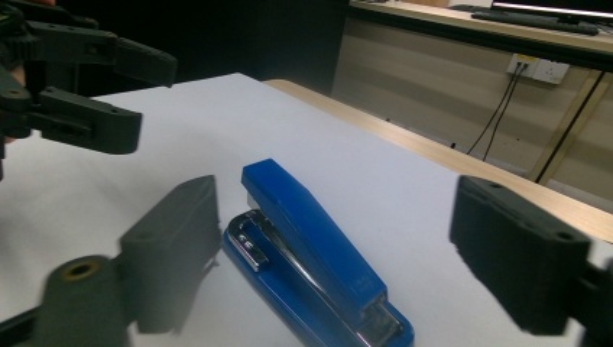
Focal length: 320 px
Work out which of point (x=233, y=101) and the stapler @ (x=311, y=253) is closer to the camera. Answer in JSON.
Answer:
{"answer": "stapler @ (x=311, y=253)"}
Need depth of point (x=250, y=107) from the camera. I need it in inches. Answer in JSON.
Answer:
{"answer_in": 17.1}
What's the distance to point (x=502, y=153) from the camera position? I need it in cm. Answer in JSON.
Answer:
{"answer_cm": 127.5}
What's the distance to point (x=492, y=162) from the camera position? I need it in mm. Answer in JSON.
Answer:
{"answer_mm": 1317}
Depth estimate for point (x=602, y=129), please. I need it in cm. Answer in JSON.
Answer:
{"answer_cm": 106.2}
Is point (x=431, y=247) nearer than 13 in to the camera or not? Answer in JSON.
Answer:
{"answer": true}
